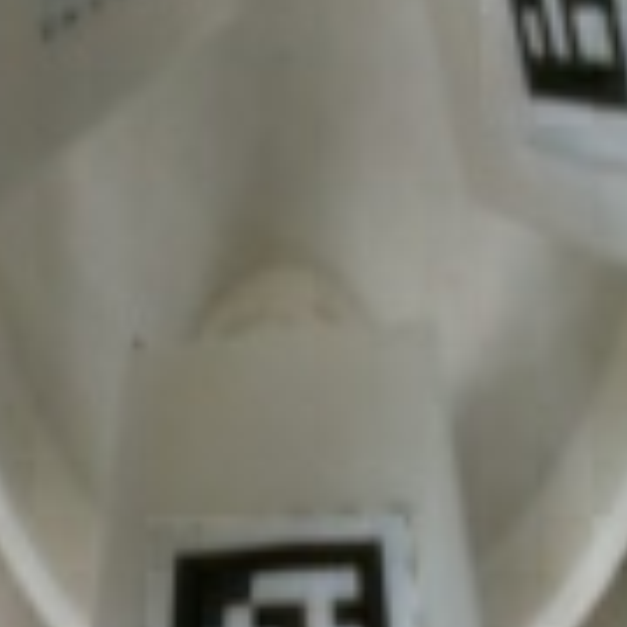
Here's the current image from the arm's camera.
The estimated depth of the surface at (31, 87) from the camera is 84 millimetres.
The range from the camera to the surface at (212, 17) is 127 millimetres.
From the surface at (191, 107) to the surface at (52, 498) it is 35 millimetres.
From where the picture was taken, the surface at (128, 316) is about 153 millimetres away.
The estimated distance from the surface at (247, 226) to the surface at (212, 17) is 28 millimetres.
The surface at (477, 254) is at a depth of 151 millimetres.
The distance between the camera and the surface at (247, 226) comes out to 151 millimetres.
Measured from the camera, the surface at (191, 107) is 149 millimetres away.
